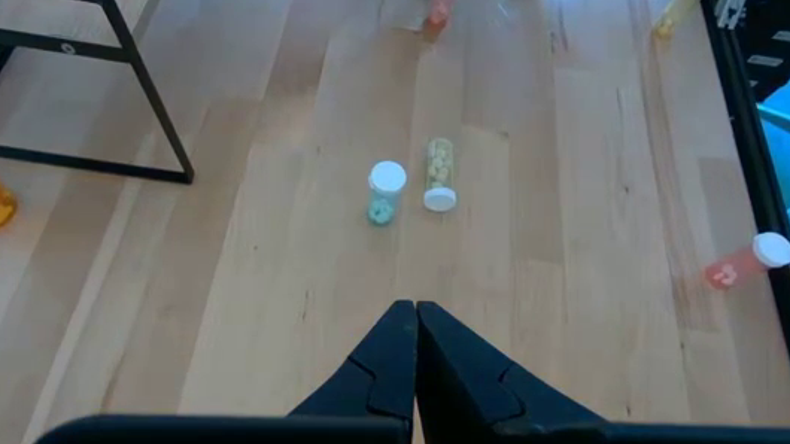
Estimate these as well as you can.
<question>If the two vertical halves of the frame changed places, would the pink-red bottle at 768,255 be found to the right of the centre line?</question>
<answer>no</answer>
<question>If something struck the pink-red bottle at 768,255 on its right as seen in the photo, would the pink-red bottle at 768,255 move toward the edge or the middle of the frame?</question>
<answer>the middle</answer>
